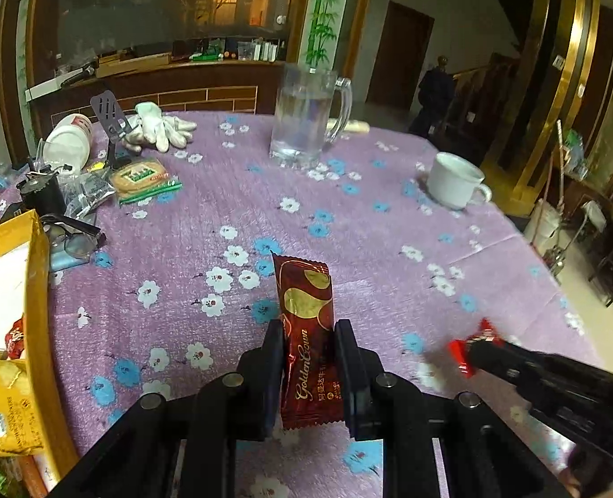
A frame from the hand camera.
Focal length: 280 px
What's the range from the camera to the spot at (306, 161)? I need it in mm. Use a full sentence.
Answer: From the viewpoint of this photo, the spot at (306, 161) is 398 millimetres away.
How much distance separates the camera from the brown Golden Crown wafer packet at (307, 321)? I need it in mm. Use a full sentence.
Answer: From the lens, the brown Golden Crown wafer packet at (307, 321) is about 117 millimetres away.
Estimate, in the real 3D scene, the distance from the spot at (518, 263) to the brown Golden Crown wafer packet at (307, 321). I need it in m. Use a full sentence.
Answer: From the spot at (518, 263) to the brown Golden Crown wafer packet at (307, 321) it is 0.362 metres.
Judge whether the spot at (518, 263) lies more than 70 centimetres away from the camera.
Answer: No
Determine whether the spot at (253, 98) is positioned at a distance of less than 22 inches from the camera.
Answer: No
